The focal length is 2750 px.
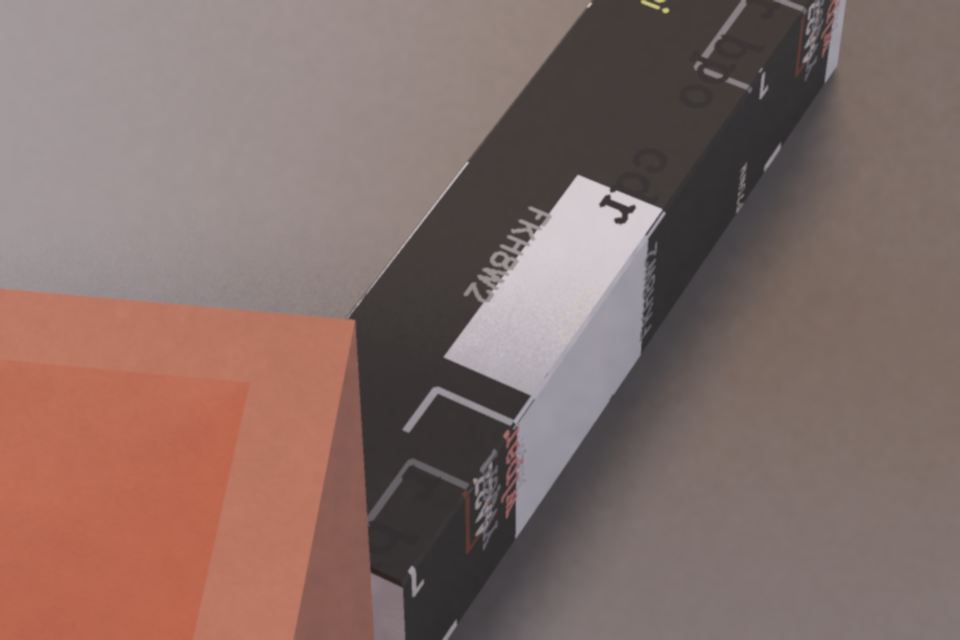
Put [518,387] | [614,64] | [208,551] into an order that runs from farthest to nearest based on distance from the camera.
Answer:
[614,64] → [518,387] → [208,551]

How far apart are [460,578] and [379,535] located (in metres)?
0.031

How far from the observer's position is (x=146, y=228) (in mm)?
640

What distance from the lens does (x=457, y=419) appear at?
55.2 centimetres

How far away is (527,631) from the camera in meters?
0.568

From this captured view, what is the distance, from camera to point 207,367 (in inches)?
13.03

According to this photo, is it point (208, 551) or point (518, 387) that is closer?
point (208, 551)

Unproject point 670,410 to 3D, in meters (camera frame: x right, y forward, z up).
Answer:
(0.042, 0.605, -0.020)

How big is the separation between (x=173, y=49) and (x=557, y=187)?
0.432ft

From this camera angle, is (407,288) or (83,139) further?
(83,139)

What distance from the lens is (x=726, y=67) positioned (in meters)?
0.616

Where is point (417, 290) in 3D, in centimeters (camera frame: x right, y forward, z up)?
(-1.3, 57.4, 0.6)

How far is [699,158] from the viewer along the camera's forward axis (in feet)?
1.963

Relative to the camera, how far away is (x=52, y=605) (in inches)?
14.67

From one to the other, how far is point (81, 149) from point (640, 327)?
0.147 meters

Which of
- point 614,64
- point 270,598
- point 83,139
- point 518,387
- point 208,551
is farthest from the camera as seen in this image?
point 83,139

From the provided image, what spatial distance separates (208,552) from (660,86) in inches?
10.92

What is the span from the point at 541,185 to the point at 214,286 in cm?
8.5

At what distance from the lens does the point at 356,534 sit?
35.7 cm

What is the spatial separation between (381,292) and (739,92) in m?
0.098

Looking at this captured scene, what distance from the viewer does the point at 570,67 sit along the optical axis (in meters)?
0.616

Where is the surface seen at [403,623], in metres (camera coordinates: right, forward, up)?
(-0.015, 0.537, -0.059)
